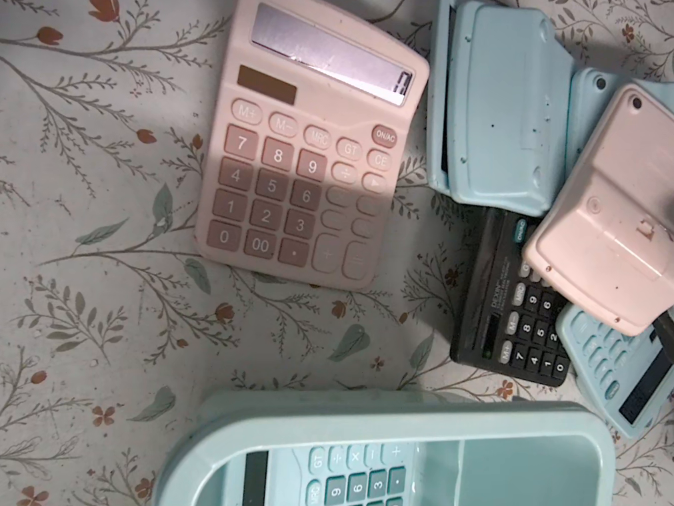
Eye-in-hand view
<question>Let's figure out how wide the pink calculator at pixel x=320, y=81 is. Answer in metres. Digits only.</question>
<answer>0.117</answer>
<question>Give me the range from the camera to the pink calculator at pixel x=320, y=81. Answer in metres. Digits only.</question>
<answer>0.266</answer>
